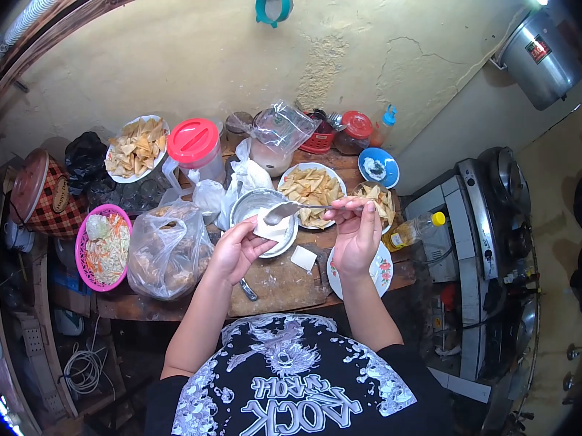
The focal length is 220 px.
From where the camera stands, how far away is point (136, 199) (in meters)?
0.605

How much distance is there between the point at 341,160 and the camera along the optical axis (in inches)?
30.05

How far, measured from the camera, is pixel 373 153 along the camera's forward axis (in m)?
0.724

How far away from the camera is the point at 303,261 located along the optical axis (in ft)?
2.037

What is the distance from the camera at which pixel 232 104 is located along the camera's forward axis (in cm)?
60.8

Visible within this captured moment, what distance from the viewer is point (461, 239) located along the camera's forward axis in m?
1.063

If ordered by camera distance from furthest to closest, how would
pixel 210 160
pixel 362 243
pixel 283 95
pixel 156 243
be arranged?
pixel 283 95 > pixel 210 160 > pixel 156 243 > pixel 362 243

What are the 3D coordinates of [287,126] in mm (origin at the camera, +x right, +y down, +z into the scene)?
(-9, -222, 514)

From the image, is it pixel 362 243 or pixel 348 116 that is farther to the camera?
pixel 348 116

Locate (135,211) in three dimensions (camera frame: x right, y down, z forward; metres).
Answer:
(-0.528, -0.023, 0.626)

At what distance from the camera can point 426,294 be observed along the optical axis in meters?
1.502

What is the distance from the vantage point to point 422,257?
1.536 metres

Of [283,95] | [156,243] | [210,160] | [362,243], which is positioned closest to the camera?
[362,243]

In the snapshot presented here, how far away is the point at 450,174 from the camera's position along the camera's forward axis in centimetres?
113.4

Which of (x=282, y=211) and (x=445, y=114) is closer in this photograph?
(x=282, y=211)

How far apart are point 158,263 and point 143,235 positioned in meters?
0.089

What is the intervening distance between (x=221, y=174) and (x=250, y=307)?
15.30 inches

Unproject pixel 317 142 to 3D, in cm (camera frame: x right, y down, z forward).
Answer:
(8.8, -24.7, 70.6)

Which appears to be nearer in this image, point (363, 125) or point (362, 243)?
point (362, 243)

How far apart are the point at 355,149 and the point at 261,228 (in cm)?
49.8

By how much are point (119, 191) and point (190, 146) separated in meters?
0.379

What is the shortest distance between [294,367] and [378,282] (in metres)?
0.462

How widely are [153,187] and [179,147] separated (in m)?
0.207
